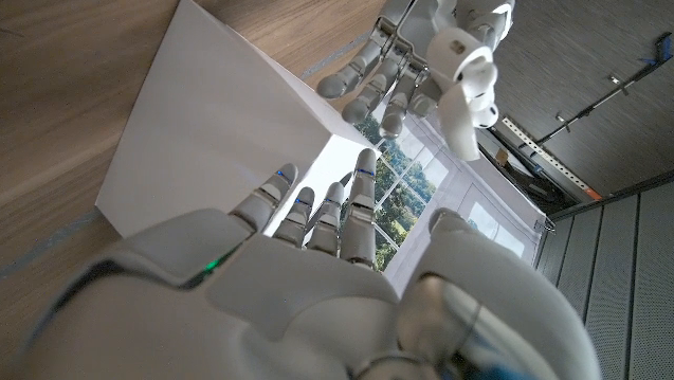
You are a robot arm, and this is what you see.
1. Depth of the spot at (342, 37) from the viewer, in m? Digits only.
0.511
2. Give me the range from the camera to the spot at (575, 152). [m] Digits only.
0.954
3. Is the spot at (211, 98) more in the foreground than the spot at (565, 210)? Return a boolean.
True
4. What is the direct line distance between the spot at (575, 152) and the spot at (571, 18), in m? Digits only.
0.476
5. the spot at (161, 43) further than 0.1m from cam
Return a boolean.
True
6. Say the depth of the spot at (571, 18). [m] Digits only.
0.754
7. The spot at (142, 68): less than 0.1m from camera? Return a boolean.
False
8. How much distance lies between the spot at (161, 43) and the spot at (142, 68), point to point, in m? Digits only.
0.030
